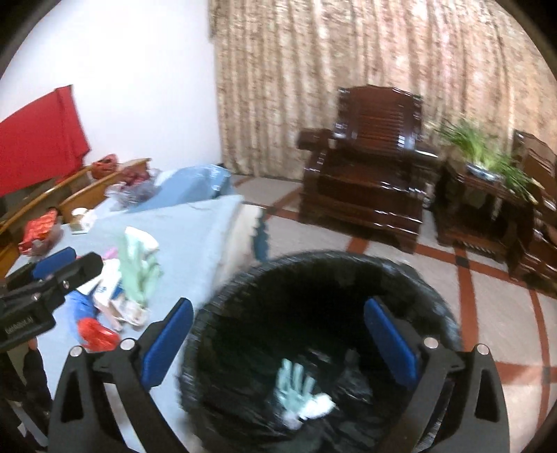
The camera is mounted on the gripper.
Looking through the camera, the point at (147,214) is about 0.555 m away.
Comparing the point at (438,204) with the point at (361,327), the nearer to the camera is the point at (361,327).
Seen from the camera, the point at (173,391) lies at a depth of 0.175 m.
